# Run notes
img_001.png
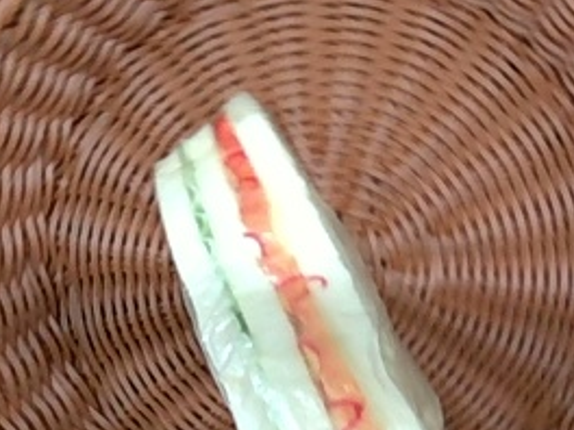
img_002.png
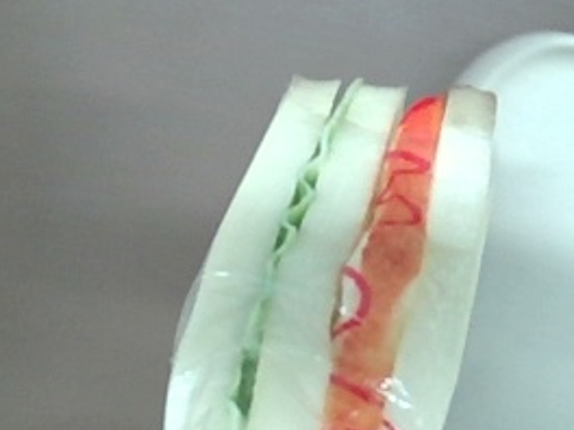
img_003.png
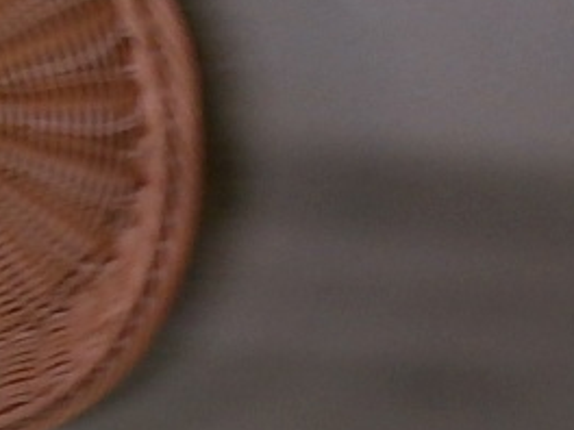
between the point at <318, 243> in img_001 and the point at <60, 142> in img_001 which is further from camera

the point at <60, 142> in img_001

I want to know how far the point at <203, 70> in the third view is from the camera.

roughly 36.6 cm

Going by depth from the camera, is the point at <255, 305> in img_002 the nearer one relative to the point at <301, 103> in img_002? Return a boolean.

true

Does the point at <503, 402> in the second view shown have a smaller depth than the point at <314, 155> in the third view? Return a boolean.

true

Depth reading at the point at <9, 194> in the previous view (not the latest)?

roughly 30.6 cm

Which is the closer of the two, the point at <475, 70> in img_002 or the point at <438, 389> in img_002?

the point at <438, 389> in img_002

